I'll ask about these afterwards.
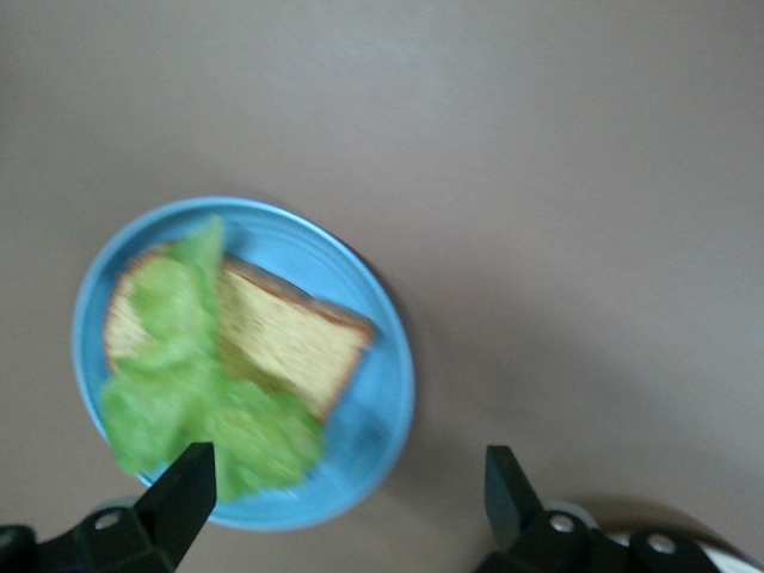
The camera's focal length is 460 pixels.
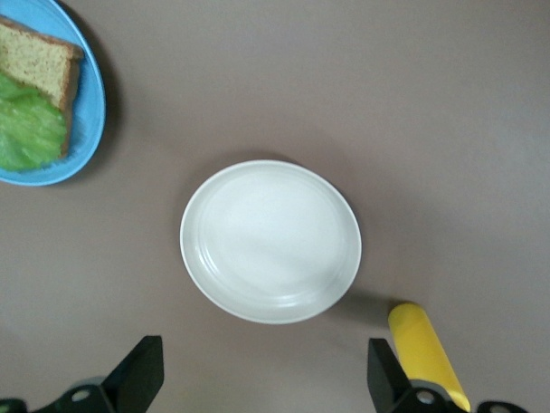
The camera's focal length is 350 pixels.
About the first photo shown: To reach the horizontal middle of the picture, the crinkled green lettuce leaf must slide right.
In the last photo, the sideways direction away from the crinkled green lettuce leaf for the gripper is right.
